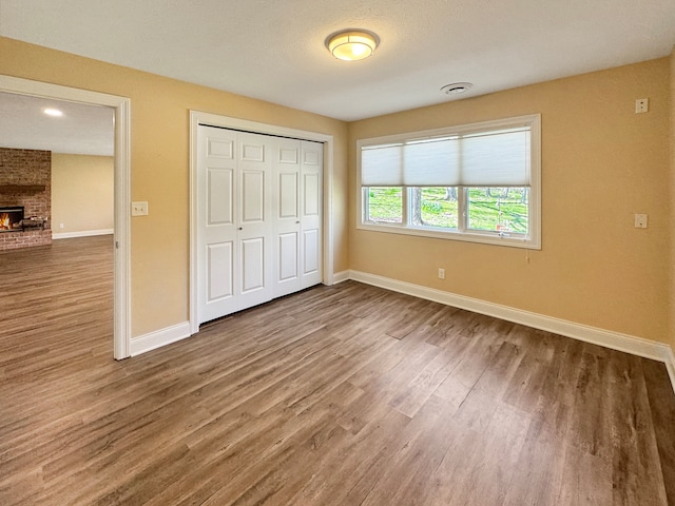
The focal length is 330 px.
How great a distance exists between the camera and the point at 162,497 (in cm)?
151

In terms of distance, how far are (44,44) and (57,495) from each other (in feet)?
9.27

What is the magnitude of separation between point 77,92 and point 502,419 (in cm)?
379

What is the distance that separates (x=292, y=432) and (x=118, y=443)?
0.97 m

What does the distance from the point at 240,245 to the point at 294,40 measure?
223cm

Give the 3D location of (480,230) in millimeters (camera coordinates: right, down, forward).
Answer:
(1677, -266, 3824)

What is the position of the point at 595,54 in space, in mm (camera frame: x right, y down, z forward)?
(2016, -1554, 2547)

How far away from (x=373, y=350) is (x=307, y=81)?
8.57ft

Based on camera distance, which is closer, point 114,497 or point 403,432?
point 114,497

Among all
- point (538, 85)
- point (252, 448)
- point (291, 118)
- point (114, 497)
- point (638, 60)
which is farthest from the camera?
point (291, 118)

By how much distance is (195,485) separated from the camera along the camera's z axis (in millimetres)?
1571

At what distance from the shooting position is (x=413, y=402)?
222cm

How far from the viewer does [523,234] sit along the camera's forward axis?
3.49 metres

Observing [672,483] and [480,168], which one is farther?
[480,168]

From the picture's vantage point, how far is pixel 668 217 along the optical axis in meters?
2.64

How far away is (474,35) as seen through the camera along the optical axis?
2.24 meters

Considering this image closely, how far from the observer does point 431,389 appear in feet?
7.77

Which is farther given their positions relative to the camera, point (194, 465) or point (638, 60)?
point (638, 60)

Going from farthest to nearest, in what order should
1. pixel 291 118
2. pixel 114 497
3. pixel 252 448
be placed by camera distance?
pixel 291 118 → pixel 252 448 → pixel 114 497

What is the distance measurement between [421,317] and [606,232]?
1893 mm

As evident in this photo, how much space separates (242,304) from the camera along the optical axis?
390 cm

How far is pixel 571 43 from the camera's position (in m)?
2.37

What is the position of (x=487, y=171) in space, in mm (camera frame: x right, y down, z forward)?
(1669, -908, 3619)
